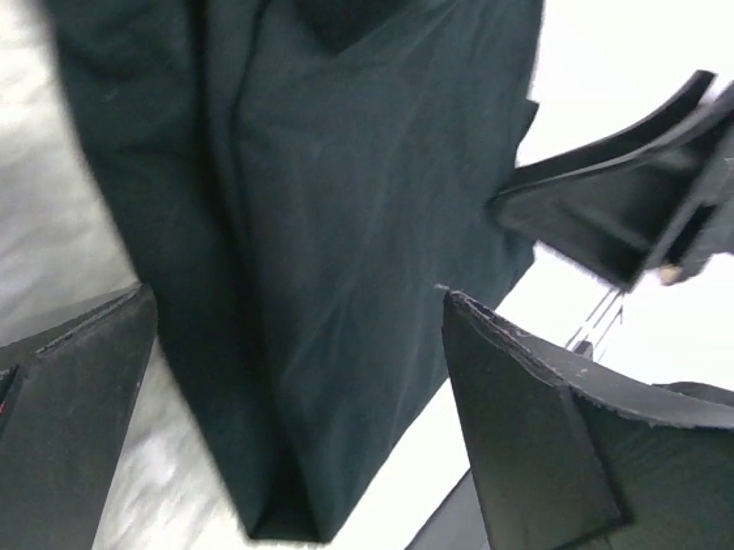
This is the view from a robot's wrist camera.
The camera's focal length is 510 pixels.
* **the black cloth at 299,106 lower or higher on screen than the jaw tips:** Higher.
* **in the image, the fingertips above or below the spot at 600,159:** Below.
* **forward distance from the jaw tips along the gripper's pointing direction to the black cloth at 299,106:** 5.5 cm.
